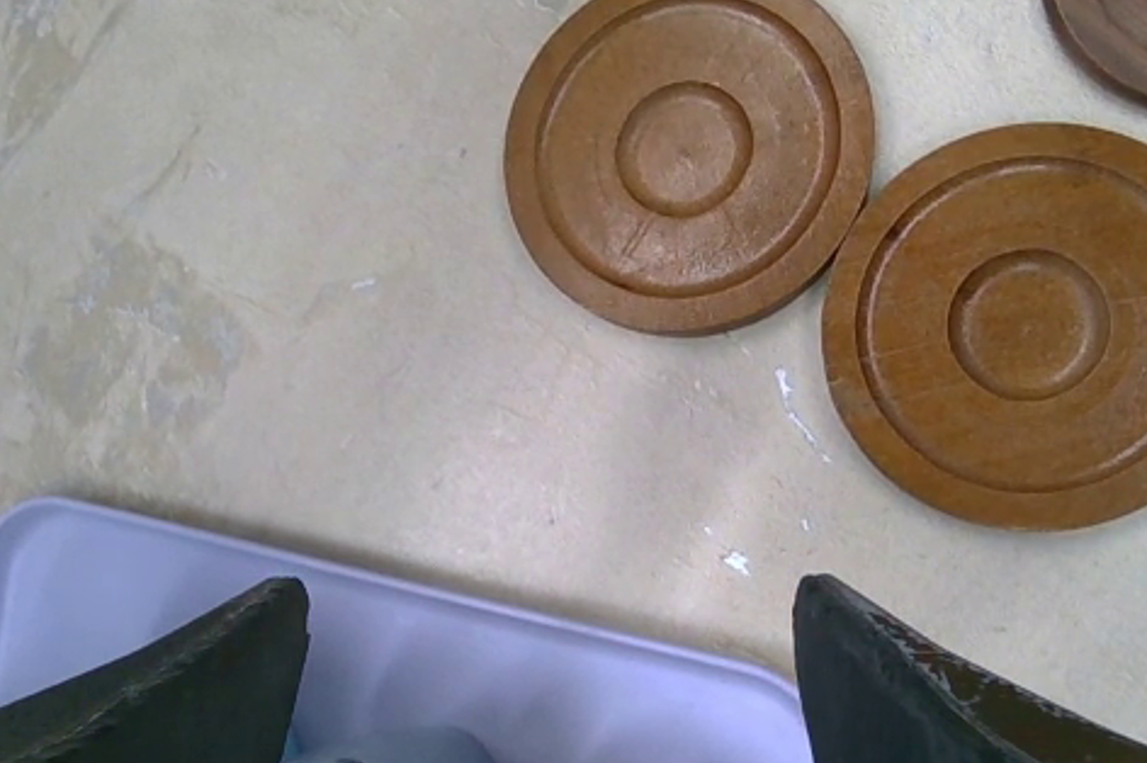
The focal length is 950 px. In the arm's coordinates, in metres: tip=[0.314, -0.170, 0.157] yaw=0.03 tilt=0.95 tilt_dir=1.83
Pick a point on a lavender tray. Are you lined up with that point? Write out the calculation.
Lavender tray: pixel (584, 713)
Going straight down, the gripper lands at: (708, 562)
Offset right in the image: about -0.036 m
Offset up in the image: about -0.046 m
Image right, in the arm's axes = (cos(yaw), sin(yaw)) = (cos(0.03), sin(0.03)) = (1.000, 0.030)
Image up, in the arm's axes = (-sin(yaw), cos(yaw)) = (-0.030, 1.000)
Move = offset right * image right + offset up * image up = -0.036 * (1.000, 0.030) + (-0.046) * (-0.030, 1.000) = (-0.035, -0.047) m
Goal = tip + move = (0.314, -0.170) + (-0.035, -0.047) = (0.279, -0.217) m
Length of the move = sqrt((-0.035)^2 + (-0.047)^2) = 0.059 m
Lined up (within 0.02 m)? 0.059 >= 0.02, so no
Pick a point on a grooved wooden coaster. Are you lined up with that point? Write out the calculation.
Grooved wooden coaster: pixel (1043, 324)
Going straight down, the gripper lands at: (708, 562)
Offset right in the image: about 0.093 m
Offset up in the image: about 0.065 m
Image right, in the arm's axes = (cos(yaw), sin(yaw)) = (cos(0.03), sin(0.03)) = (1.000, 0.030)
Image up, in the arm's axes = (-sin(yaw), cos(yaw)) = (-0.030, 1.000)
Move = offset right * image right + offset up * image up = 0.093 * (1.000, 0.030) + 0.065 * (-0.030, 1.000) = (0.091, 0.068) m
Goal = tip + move = (0.314, -0.170) + (0.091, 0.068) = (0.405, -0.102) m
Length of the move = sqrt(0.091^2 + 0.068^2) = 0.114 m
Lined up (within 0.02 m)? 0.114 >= 0.02, so no
